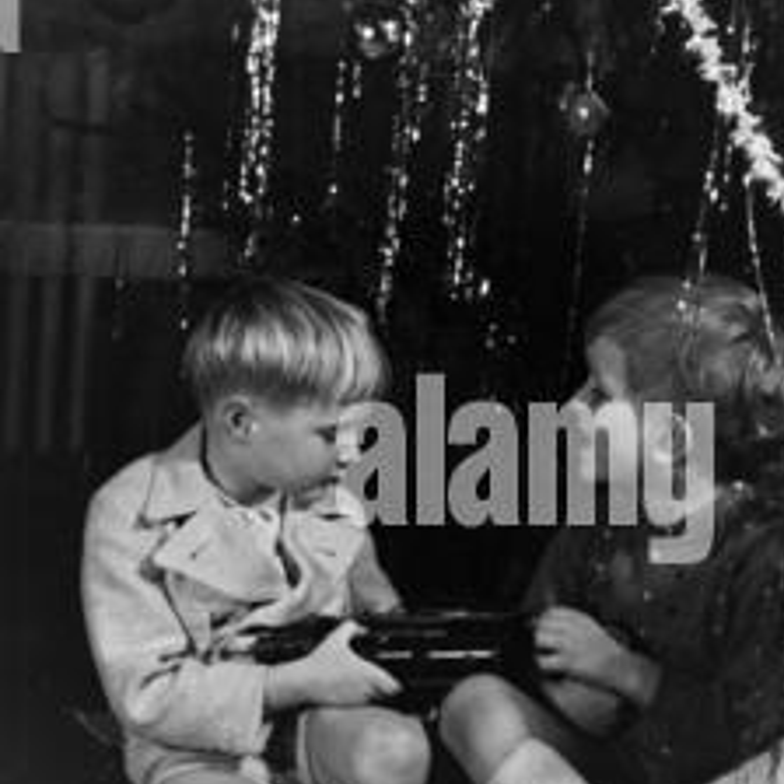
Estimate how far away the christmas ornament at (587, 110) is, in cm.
283.4
